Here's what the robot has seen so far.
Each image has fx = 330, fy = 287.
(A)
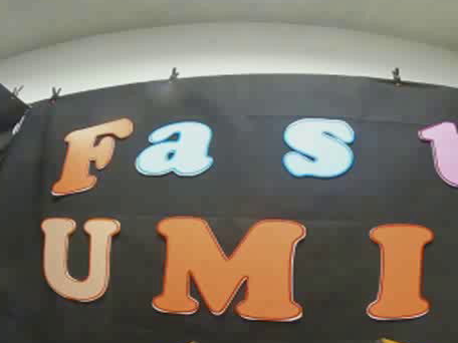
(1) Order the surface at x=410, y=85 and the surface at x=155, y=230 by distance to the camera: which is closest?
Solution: surface at x=155, y=230
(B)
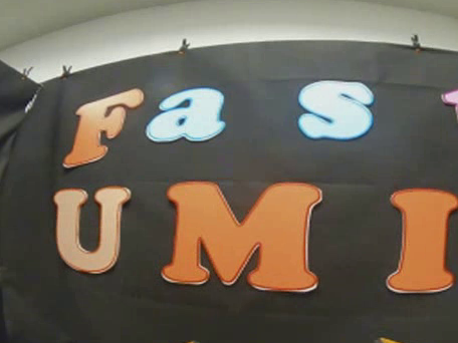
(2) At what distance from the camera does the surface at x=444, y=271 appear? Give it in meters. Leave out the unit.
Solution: 0.602
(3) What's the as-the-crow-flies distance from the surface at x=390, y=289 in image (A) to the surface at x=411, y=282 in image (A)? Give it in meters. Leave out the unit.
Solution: 0.059
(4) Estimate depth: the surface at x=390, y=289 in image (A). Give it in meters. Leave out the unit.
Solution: 0.673
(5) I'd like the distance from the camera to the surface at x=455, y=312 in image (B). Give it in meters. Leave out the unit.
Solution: 0.556
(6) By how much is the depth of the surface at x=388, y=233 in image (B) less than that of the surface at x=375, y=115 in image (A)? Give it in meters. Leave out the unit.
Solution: 0.263
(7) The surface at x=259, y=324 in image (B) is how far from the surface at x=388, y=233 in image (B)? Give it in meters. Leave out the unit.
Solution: 0.382
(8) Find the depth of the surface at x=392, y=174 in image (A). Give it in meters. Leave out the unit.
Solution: 0.824
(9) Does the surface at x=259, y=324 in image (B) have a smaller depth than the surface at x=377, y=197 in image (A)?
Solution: Yes
